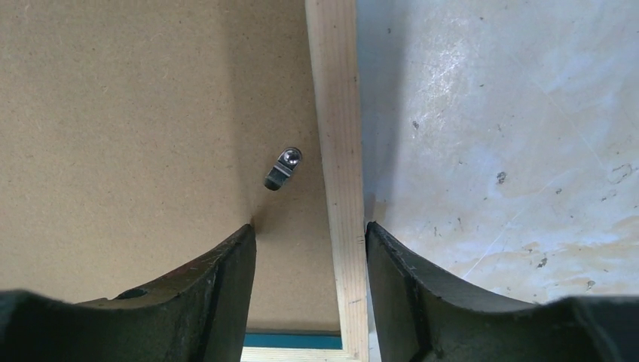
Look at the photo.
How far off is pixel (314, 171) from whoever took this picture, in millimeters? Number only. 139
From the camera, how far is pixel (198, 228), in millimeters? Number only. 159
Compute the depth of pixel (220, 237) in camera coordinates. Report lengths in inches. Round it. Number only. 6
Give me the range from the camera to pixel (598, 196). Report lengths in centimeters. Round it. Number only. 14
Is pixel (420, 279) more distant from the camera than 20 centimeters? no
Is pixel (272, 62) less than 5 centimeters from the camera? no
